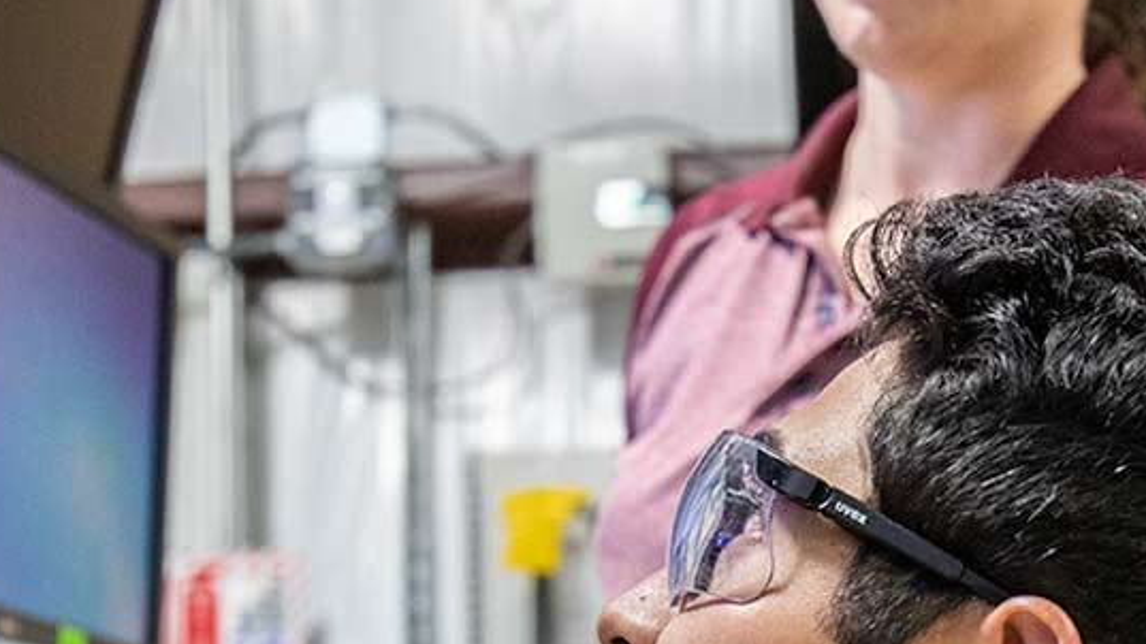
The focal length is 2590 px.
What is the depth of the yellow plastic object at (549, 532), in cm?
328.5
